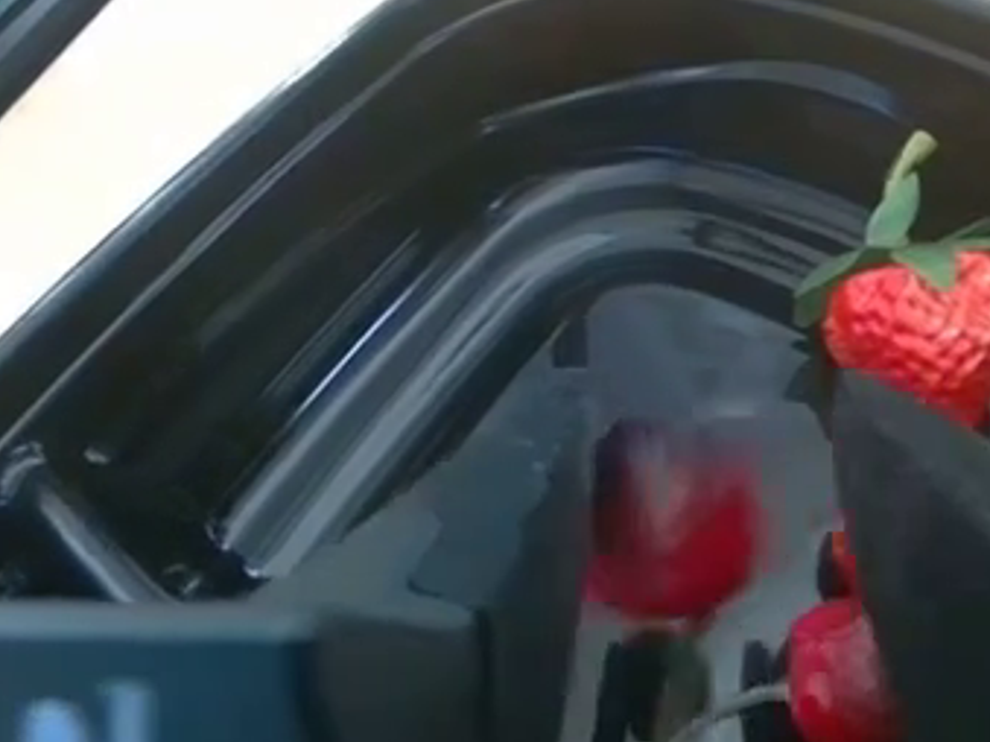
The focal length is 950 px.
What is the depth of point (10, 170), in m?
0.232
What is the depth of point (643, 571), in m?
0.155
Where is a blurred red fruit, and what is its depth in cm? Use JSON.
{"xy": [667, 524], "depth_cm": 15.9}
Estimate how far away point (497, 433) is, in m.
0.091
